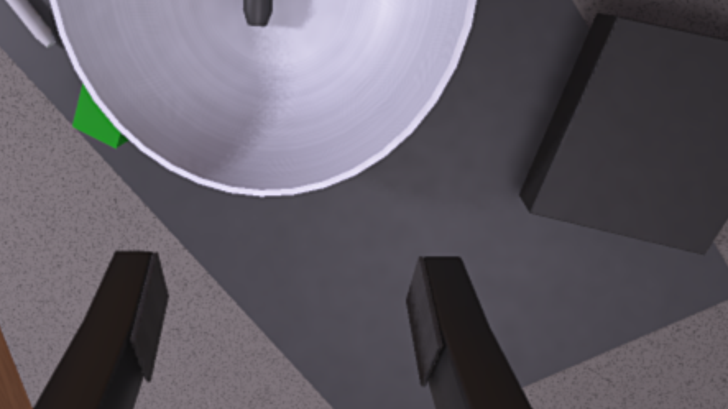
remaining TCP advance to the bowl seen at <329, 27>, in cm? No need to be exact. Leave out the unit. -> 18
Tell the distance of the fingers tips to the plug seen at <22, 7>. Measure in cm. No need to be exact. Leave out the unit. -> 25
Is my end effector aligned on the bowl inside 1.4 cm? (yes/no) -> No.
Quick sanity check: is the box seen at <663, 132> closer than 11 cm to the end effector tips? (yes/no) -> No.
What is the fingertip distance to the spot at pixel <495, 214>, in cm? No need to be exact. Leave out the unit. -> 21
